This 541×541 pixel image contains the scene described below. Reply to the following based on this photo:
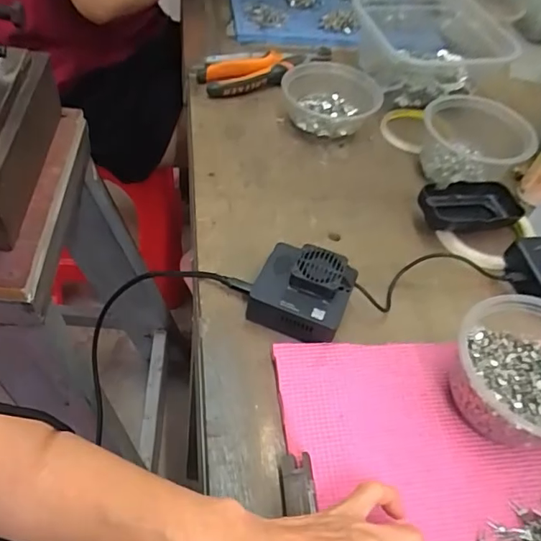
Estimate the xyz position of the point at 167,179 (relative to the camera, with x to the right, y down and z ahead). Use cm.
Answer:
(-27.9, -24.0, 134.1)

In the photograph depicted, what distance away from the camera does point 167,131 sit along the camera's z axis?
82.2cm

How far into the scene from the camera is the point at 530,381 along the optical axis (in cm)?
39.9

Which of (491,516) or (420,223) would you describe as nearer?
(491,516)

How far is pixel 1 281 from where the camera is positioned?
462mm

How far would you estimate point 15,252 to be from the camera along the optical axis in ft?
1.59

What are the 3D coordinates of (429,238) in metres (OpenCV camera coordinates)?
(0.159, -0.030, 0.530)

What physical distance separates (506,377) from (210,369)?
0.23 metres

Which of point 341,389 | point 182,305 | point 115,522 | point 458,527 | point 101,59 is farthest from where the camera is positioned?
point 182,305

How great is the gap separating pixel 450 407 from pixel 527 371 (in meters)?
0.07

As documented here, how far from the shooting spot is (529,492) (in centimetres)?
35.9

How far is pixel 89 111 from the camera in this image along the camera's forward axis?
81.3 cm

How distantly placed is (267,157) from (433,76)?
0.23m

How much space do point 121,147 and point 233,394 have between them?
2.043ft

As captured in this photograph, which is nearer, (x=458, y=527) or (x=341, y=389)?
(x=458, y=527)

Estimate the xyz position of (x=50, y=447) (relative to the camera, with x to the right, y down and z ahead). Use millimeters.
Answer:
(-134, 107, 281)

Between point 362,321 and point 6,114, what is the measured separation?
401mm

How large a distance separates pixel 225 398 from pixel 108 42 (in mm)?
764

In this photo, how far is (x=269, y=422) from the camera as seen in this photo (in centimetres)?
37.3

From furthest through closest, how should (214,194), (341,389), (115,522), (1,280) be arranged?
1. (214,194)
2. (1,280)
3. (341,389)
4. (115,522)

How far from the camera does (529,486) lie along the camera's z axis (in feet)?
1.19

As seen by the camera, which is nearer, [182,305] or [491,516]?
[491,516]

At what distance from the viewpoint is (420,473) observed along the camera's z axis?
0.35 meters
